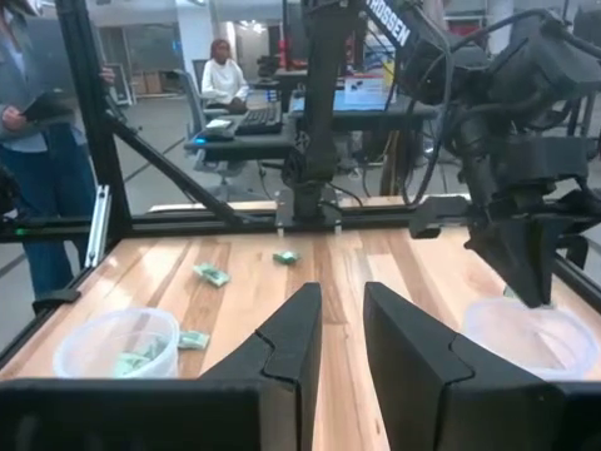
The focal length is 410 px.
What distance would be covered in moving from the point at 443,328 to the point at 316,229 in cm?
71.2

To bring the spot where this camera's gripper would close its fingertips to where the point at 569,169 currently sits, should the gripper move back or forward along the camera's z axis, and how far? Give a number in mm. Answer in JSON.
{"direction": "forward", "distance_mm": 220}

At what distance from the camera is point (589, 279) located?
0.559 metres

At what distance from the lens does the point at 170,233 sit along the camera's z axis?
801mm

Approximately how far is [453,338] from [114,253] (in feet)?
2.504

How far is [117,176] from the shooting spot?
0.761m

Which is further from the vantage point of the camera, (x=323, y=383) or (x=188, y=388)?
(x=323, y=383)

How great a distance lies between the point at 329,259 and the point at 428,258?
164 mm

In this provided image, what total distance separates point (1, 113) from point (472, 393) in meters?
1.517

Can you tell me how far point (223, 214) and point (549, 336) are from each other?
58.1 centimetres

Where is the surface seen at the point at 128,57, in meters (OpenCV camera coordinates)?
(-1.672, -1.636, 3.952)

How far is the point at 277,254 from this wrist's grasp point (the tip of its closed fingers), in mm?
585

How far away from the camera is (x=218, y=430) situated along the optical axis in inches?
1.44

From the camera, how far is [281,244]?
74.2 cm

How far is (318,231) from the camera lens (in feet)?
2.590

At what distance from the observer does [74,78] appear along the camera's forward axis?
67.8 centimetres

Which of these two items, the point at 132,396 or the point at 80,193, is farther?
the point at 80,193

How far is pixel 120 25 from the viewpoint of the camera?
383.6 cm

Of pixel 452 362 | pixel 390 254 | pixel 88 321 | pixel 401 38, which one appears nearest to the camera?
pixel 452 362

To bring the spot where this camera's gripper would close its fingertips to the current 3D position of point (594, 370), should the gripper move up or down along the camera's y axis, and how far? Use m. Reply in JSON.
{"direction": "down", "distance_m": 0.137}

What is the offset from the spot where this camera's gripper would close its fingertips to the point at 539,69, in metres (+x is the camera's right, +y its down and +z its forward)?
(0.192, -0.152, 0.234)

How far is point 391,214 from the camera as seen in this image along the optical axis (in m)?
0.825

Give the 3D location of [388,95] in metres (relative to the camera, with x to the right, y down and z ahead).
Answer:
(0.306, -0.449, 1.406)

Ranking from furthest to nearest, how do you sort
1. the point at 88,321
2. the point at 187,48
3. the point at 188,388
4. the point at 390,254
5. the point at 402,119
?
the point at 187,48, the point at 402,119, the point at 390,254, the point at 88,321, the point at 188,388

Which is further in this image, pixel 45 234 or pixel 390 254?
pixel 45 234

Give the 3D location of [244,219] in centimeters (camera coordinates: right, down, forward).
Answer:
(-10.9, -1.1, 80.0)

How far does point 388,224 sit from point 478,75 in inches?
17.13
